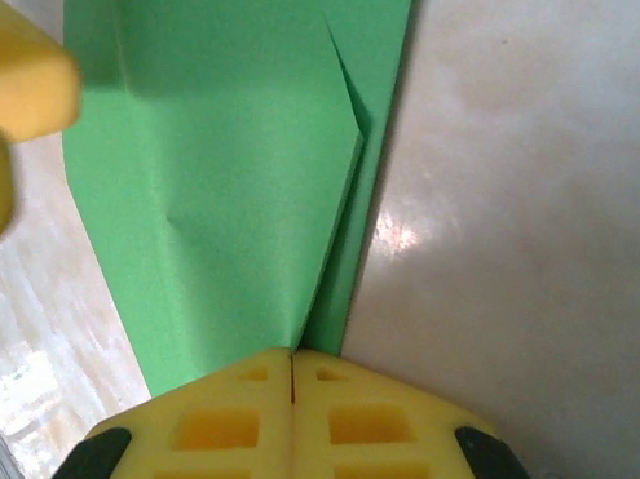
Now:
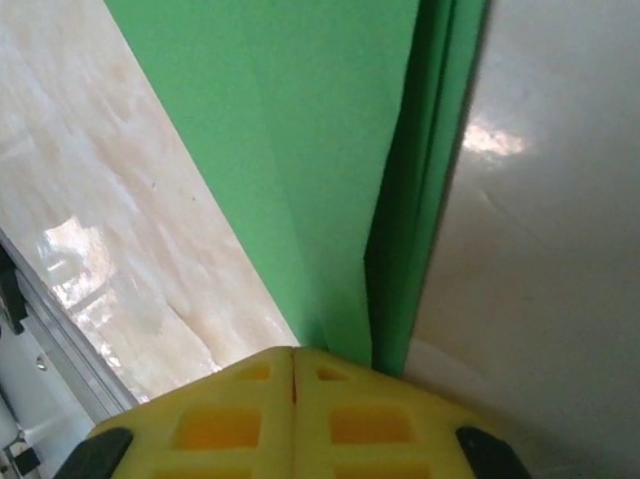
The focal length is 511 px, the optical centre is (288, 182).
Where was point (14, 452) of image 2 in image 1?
out of view
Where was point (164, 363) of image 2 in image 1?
out of view
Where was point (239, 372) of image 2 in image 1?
on the gripper
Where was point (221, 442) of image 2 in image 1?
on the gripper
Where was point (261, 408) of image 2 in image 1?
on the gripper
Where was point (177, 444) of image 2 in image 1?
on the gripper
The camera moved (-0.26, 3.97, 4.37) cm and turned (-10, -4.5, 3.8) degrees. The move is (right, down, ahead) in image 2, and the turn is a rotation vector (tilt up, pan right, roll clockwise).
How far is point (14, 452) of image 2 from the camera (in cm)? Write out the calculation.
Same point in image 1: out of view, so can't triangulate
Depth: about 68.9 cm
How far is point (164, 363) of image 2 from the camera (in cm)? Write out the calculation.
Same point in image 1: out of view, so can't triangulate
Depth: about 16.0 cm
